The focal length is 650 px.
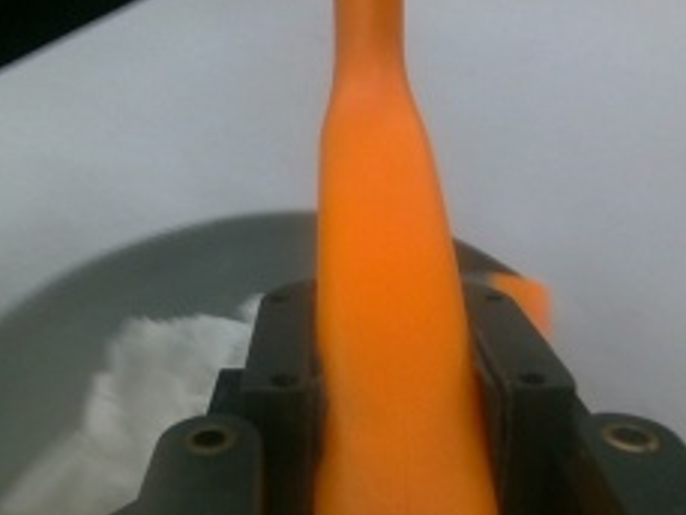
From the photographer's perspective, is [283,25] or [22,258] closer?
[22,258]

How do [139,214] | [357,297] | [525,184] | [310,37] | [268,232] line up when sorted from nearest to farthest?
[357,297] → [268,232] → [525,184] → [139,214] → [310,37]

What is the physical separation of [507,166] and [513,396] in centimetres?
18.3

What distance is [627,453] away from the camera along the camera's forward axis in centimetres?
6.7

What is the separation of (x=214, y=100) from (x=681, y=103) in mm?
205

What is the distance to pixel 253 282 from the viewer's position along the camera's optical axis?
0.656ft

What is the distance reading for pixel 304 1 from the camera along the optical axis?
0.394 meters

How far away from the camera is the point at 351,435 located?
0.080 meters

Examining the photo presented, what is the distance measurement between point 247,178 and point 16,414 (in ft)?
0.430

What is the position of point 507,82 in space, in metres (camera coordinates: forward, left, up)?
(0.289, -0.071, 0.076)

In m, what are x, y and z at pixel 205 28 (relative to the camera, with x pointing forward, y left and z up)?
(0.391, 0.082, 0.135)

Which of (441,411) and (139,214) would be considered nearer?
(441,411)

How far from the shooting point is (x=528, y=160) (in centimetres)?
24.7

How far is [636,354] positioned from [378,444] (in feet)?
0.401

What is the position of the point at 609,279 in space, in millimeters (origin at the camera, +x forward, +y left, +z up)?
(197, -80, -7)

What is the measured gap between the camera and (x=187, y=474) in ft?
0.210

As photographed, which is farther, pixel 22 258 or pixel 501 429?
pixel 22 258

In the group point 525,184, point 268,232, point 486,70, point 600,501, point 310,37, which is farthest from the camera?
point 310,37

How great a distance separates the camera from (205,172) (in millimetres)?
276

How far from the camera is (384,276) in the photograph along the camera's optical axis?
0.098 metres

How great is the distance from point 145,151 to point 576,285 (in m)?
0.198

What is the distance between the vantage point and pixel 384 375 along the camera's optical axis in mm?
86

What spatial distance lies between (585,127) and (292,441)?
217 millimetres
